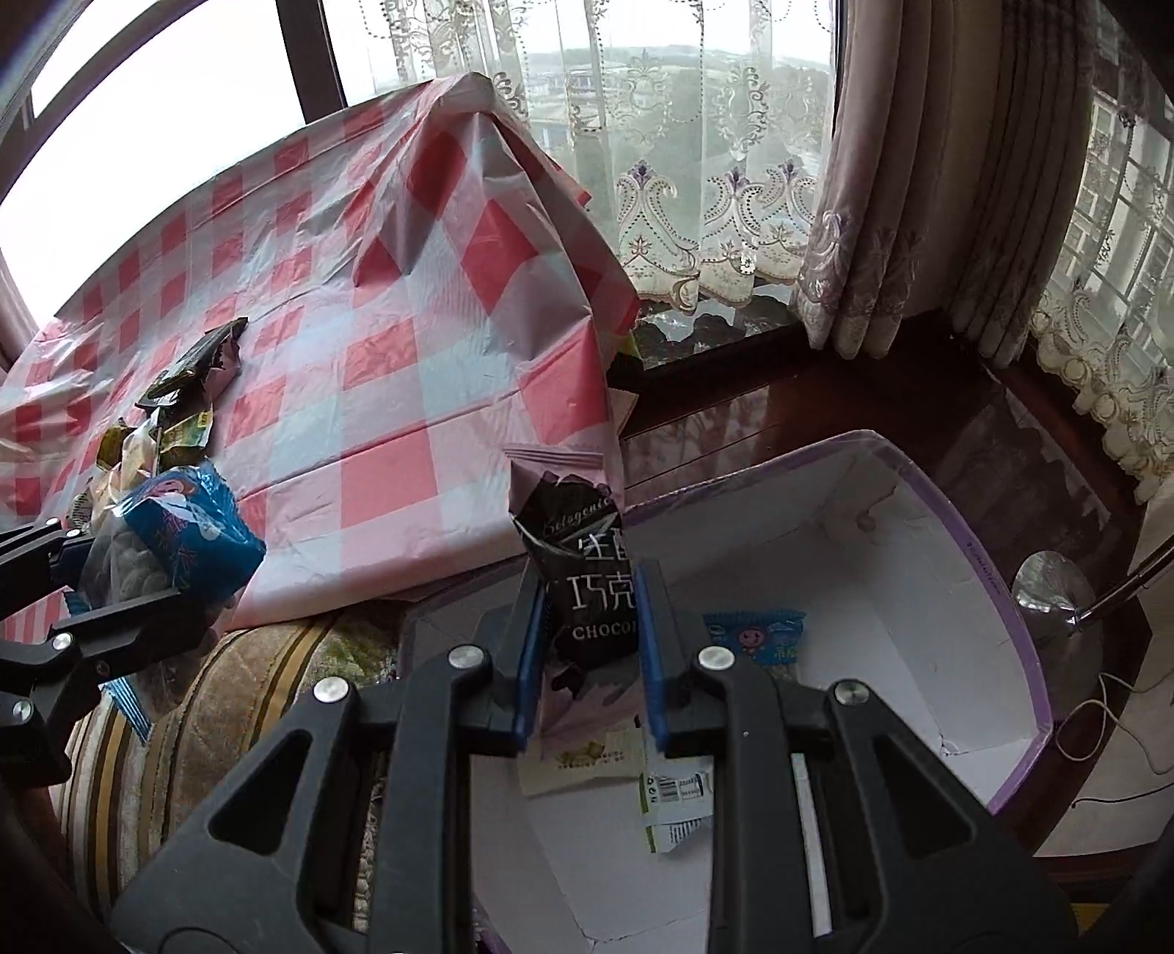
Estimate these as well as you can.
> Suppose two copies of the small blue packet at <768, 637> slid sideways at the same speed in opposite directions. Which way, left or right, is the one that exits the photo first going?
right
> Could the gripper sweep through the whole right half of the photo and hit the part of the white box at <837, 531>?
yes
